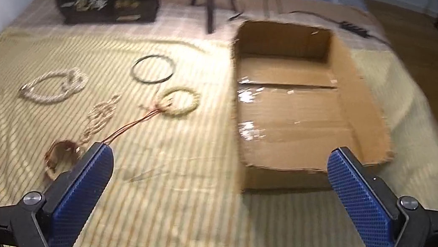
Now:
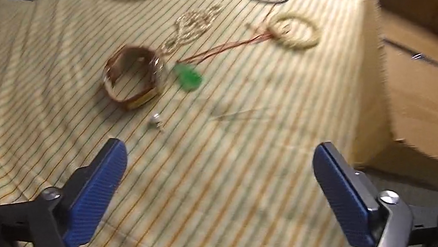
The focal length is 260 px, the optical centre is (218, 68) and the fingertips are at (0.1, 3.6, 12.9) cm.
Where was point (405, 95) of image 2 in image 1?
[278, 125]
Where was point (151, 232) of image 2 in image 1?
out of view
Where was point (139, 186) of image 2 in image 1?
[87, 238]
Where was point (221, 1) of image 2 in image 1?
[119, 90]
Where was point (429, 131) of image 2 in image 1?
[306, 146]
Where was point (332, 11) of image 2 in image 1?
[210, 74]
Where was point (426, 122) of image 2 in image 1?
[304, 140]
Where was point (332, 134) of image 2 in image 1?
[217, 172]
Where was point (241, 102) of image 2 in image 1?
[144, 166]
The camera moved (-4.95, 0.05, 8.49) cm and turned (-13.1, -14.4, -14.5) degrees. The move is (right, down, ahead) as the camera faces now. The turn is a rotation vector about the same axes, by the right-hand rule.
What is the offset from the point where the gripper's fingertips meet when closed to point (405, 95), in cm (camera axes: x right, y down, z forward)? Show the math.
Match in image 1: (278, 125)
Lens distortion: too large to triangulate
Depth ≈ 22.1 cm
Right of the camera ≈ 19.7 cm
Down from the camera ≈ 2.9 cm
From the fingertips = (right, down, depth) − fingertips = (19.7, 2.9, 22.1) − (0.1, 3.6, 12.9) = (19.6, -0.7, 9.2) cm
Between the fingers? no
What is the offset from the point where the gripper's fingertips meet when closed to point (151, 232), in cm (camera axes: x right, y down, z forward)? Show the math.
Match in image 1: out of view, so can't triangulate
Depth ≈ 15.5 cm
Right of the camera ≈ -4.8 cm
Down from the camera ≈ 11.7 cm
From the fingertips = (right, down, depth) − fingertips = (-4.8, 11.7, 15.5) − (0.1, 3.6, 12.9) = (-4.9, 8.1, 2.6) cm
Between the fingers? no
